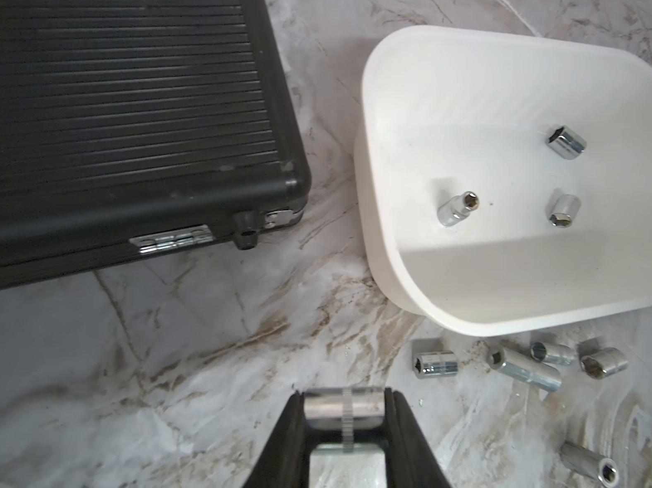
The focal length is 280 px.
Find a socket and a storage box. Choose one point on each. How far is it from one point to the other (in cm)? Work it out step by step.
Socket: pixel (327, 415), depth ≈ 8.6 cm
Storage box: pixel (513, 292), depth ≈ 21.1 cm
Difference across the image ≈ 13.3 cm
Depth difference = 21.1 - 8.6 = 12.5 cm
Distance = √(difference across the image² + depth difference²) = √(13.3² + 12.5²) = 18.3 cm
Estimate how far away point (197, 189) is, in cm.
11.8
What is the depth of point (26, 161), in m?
0.107
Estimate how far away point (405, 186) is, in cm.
21.0
